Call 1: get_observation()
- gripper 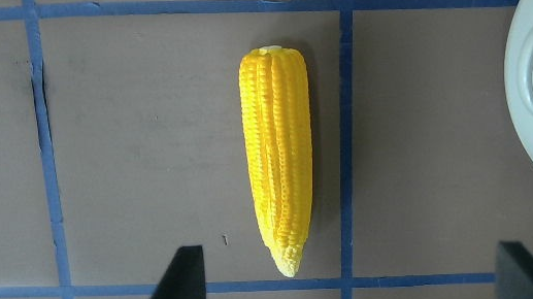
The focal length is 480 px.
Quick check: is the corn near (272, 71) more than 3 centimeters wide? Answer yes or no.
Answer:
yes
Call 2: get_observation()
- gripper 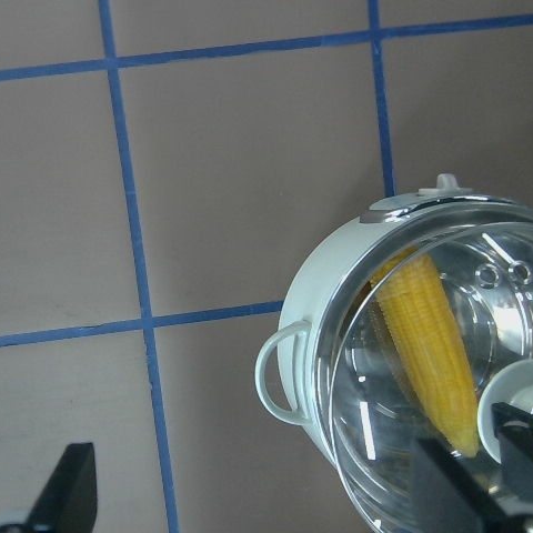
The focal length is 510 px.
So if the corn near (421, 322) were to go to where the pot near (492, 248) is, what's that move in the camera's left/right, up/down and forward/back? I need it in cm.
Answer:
right 7.0 centimeters, up 5.7 centimeters, forward 2.8 centimeters
